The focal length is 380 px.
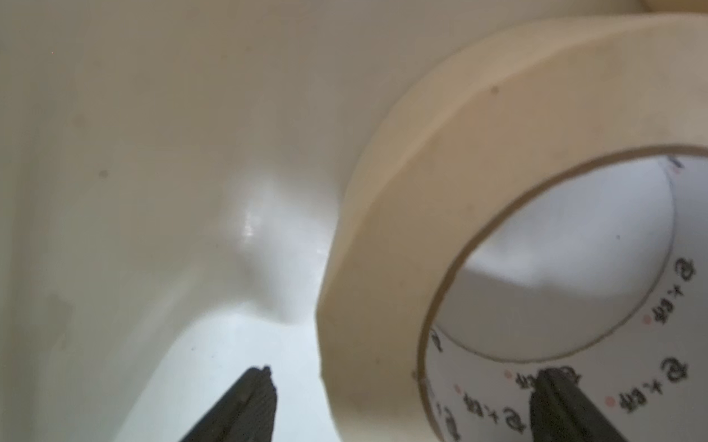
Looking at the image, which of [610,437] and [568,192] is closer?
[610,437]

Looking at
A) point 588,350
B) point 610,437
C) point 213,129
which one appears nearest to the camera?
point 610,437

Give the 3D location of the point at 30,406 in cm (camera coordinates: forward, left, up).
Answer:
(13.7, 9.7, -5.2)

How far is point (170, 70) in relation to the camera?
8.8 centimetres

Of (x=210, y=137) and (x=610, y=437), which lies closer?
(x=610, y=437)

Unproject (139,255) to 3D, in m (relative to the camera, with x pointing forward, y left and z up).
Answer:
(0.110, 0.056, -0.008)

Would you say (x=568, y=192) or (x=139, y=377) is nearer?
(x=568, y=192)

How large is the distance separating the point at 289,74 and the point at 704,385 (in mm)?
124

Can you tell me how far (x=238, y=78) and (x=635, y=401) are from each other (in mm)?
128

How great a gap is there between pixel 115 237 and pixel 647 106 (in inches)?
4.84

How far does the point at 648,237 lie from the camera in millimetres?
100

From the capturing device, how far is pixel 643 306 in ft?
0.356

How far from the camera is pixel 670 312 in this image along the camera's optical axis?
10.0 cm

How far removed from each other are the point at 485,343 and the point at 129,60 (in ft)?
0.391

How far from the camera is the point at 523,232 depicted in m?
0.102

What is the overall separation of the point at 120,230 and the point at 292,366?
60 mm

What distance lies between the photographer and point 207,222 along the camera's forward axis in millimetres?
103

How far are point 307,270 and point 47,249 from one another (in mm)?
67

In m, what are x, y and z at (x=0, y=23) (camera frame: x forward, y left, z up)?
(0.086, 0.074, 0.040)

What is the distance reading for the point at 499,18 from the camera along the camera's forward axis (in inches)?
3.05

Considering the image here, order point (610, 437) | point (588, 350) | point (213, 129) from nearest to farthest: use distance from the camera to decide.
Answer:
1. point (610, 437)
2. point (213, 129)
3. point (588, 350)

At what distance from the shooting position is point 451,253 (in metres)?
0.064

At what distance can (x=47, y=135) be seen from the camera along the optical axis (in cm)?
9.7
